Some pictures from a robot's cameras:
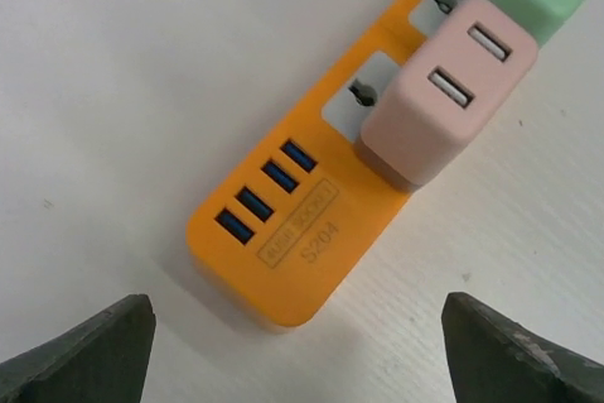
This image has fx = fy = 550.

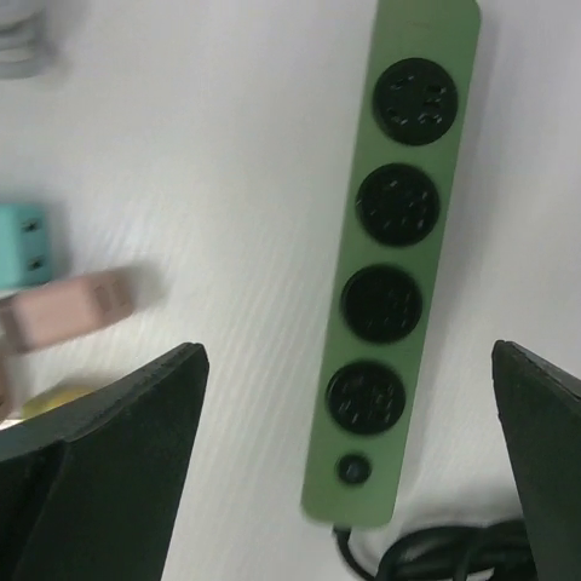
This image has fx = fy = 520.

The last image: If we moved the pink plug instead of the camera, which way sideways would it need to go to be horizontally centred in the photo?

Right

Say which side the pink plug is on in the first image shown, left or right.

Right

